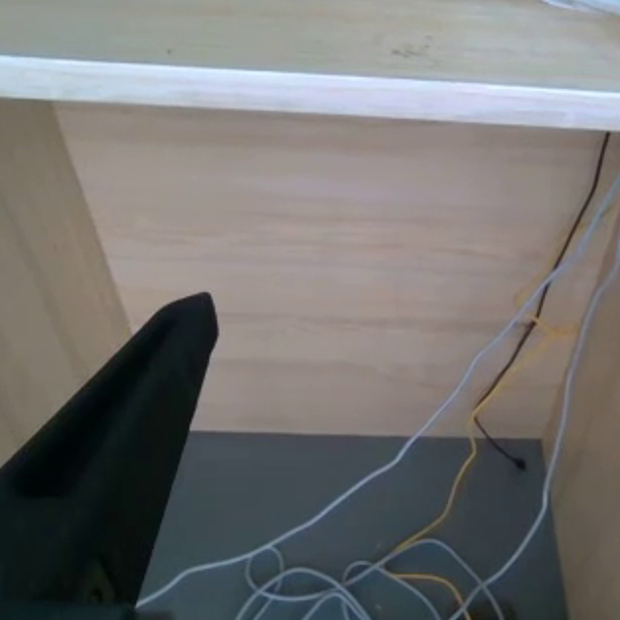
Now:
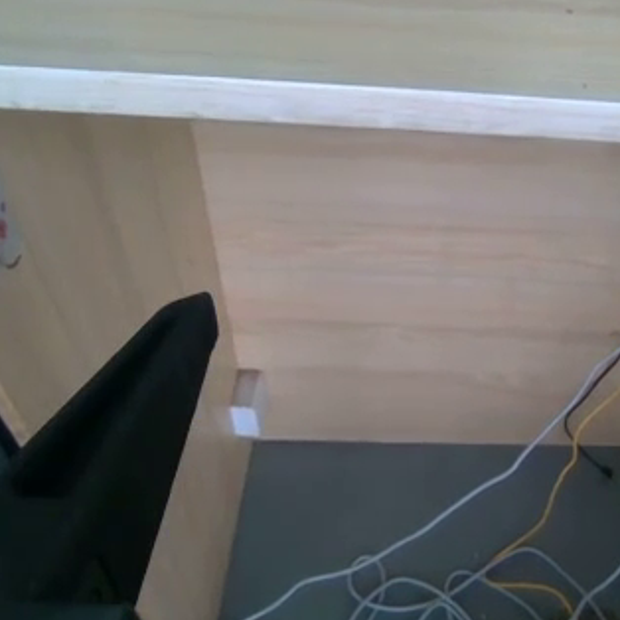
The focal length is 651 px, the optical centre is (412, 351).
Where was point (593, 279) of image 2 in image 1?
[478, 267]
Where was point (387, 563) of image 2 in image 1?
[285, 553]
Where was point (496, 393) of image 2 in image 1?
[401, 384]
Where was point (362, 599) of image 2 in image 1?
[257, 588]
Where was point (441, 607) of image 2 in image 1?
[335, 597]
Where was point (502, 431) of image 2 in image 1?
[414, 422]
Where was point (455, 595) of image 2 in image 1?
[351, 585]
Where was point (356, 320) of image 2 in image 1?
[247, 308]
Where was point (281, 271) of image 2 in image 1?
[162, 258]
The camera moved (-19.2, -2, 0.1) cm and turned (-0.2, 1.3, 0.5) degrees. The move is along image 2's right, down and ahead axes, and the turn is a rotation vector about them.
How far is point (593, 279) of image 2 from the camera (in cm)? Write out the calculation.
In image 1: (478, 267)
Lens distortion: small
Corrected for the turn = (478, 267) rotated by (0.2, -1.3, -0.5) degrees = (462, 264)
Shift in x = 462 - 593 = -131 px
Pixels from centre = 462 - 412 = 50 px
Depth = (focal length * move right - pixels from centre * move ahead) / shift = (651 * (-19.2) - 50 * 0.1) / (-131) = (-12499.2 - 5) / (-131) = -12504.2 / (-131) = 95.5 cm
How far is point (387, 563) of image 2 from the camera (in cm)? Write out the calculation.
In image 1: (285, 553)
Lens distortion: small
Corrected for the turn = (285, 553) rotated by (0.2, -1.3, -0.5) degrees = (272, 553)
Shift in x = 272 - 387 = -115 px
Pixels from centre = 272 - 412 = -140 px
Depth = (focal length * move right - pixels from centre * move ahead) / shift = (651 * (-19.2) - (-140) * 0.1) / (-115) = (-12499.2 - (-14)) / (-115) = -12485.2 / (-115) = 108.6 cm
